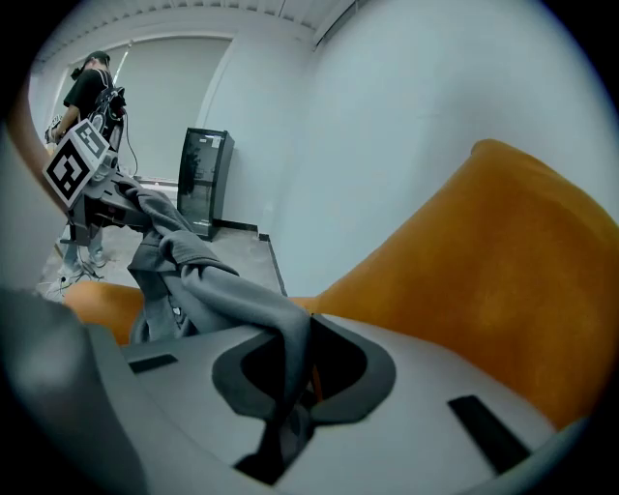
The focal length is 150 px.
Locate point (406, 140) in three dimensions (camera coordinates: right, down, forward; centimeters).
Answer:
(26.3, -28.0, 30.5)

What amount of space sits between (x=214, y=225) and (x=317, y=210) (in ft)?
4.972

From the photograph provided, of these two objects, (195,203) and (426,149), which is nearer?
(426,149)

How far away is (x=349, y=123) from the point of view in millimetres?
533

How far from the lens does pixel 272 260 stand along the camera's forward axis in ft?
5.348

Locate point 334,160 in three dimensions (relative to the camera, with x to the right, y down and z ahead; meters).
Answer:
(0.115, -0.397, 0.634)

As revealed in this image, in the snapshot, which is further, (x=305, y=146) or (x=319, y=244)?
(x=305, y=146)

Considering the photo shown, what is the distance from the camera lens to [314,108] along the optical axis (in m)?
0.914

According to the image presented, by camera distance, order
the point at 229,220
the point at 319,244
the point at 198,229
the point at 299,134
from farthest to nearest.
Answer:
1. the point at 229,220
2. the point at 198,229
3. the point at 299,134
4. the point at 319,244

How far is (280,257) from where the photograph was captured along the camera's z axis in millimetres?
1284

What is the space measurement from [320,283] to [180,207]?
5.794 feet

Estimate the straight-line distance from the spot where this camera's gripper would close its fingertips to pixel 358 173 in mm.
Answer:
517

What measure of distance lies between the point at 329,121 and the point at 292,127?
1077 mm

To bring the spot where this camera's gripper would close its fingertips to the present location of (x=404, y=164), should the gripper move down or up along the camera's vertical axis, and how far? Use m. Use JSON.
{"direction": "up", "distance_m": 0.261}

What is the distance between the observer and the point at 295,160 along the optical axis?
3.920 feet

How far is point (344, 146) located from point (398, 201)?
15.68 inches

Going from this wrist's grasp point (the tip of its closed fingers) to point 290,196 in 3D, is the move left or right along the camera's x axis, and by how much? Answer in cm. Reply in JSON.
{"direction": "left", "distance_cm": 15.2}

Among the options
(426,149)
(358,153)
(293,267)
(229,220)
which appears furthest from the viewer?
(229,220)

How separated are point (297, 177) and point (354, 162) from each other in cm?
67.8

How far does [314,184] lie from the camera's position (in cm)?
79.1

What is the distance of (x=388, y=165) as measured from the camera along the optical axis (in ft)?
1.203

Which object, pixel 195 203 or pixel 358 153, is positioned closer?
pixel 358 153

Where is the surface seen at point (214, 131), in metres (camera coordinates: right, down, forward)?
(-0.826, -0.967, 0.946)

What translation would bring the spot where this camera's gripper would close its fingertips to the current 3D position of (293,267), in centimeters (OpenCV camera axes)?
(-10.2, 10.6, 85.9)

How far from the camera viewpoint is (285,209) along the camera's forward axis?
127.0cm

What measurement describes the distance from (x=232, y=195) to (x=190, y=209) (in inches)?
22.50

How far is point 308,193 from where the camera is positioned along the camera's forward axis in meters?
0.860
